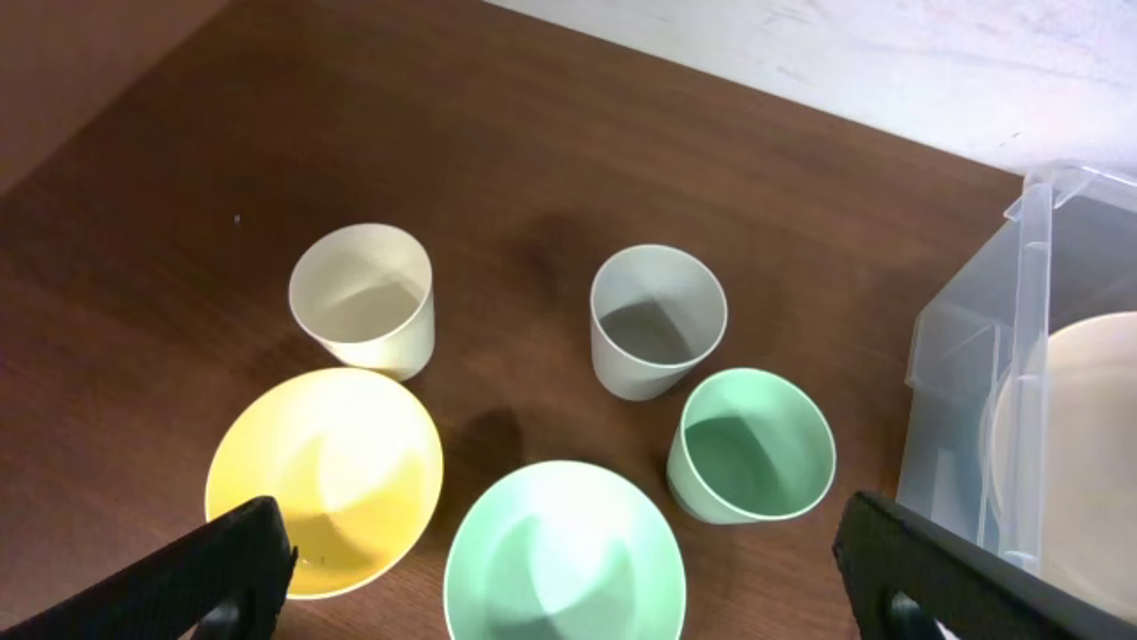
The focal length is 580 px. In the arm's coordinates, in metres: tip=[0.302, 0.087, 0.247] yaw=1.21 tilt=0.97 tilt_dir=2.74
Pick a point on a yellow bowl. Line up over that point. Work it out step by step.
Yellow bowl: pixel (329, 447)
Where the gripper would land: (537, 608)
Gap right in the image ≈ -0.130 m
Gap up in the image ≈ 0.088 m
Image right, in the arm's axes = (cos(yaw), sin(yaw)) = (cos(1.21), sin(1.21)) = (0.353, 0.936)
Image up, in the arm's axes = (-sin(yaw), cos(yaw)) = (-0.936, 0.353)
Move = gap right × image right + gap up × image up = -0.130 × (0.353, 0.936) + 0.088 × (-0.936, 0.353) = (-0.128, -0.091) m
New position = tip + move = (0.302, 0.087) + (-0.128, -0.091) = (0.174, -0.004) m
Distance to move = √((-0.128)² + (-0.091)²) = 0.157 m
Lined up already (within 0.02 m)? 0.157 ≥ 0.02, so no
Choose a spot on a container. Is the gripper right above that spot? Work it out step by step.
Container: pixel (1084, 258)
Where the gripper would land: (537, 608)
Gap right in the image ≈ 0.317 m
Gap up in the image ≈ 0.185 m
Image right, in the arm's axes = (cos(yaw), sin(yaw)) = (cos(1.21), sin(1.21)) = (0.353, 0.936)
Image up, in the arm's axes = (-sin(yaw), cos(yaw)) = (-0.936, 0.353)
Move = gap right × image right + gap up × image up = 0.317 × (0.353, 0.936) + 0.185 × (-0.936, 0.353) = (-0.061, 0.362) m
New position = tip + move = (0.302, 0.087) + (-0.061, 0.362) = (0.241, 0.449) m
Distance to move = √((-0.061)² + 0.362²) = 0.367 m
Lined up (within 0.02 m)? 0.367 ≥ 0.02, so no
